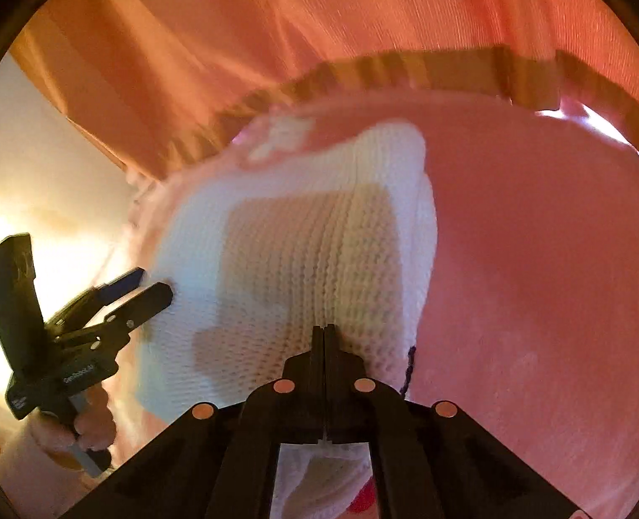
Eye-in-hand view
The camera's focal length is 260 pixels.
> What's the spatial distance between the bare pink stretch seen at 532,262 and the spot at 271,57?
Approximately 13.4 in.
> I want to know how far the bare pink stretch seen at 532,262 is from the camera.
Close to 5.3 in.
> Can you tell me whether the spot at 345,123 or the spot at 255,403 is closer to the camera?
That's the spot at 255,403.
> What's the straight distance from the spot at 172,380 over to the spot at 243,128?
About 14.1 in, straight-line.
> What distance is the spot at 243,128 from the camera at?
It's about 14.0 in away.
